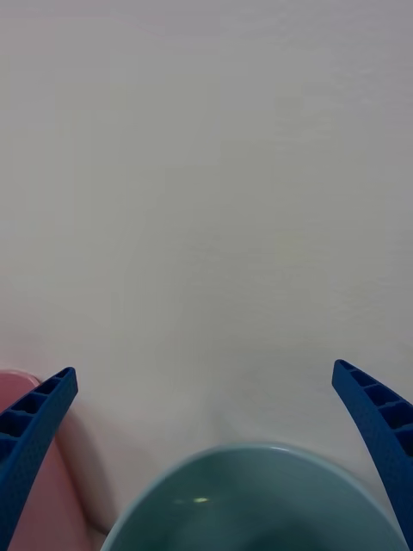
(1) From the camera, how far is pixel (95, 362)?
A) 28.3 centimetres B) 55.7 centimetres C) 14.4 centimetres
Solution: A) 28.3 centimetres
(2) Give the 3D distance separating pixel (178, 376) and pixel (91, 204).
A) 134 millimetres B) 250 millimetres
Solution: A) 134 millimetres
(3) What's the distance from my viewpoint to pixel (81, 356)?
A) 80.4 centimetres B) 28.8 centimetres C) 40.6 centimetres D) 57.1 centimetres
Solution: B) 28.8 centimetres
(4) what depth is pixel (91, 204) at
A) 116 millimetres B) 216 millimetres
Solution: B) 216 millimetres
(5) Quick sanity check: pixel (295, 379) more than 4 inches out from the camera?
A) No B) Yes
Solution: B) Yes
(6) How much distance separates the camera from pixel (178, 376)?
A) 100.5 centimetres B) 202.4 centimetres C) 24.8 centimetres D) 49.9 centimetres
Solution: C) 24.8 centimetres
